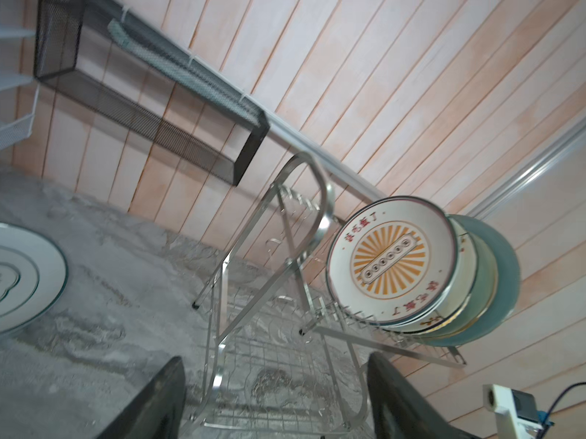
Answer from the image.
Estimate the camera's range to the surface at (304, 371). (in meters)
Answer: 0.604
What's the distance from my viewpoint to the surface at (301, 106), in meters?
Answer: 0.582
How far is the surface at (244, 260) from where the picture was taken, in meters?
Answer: 0.748
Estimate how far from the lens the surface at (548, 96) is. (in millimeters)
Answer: 676
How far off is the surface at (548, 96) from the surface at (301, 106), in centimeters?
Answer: 63.1
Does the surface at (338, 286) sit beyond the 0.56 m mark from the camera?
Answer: no
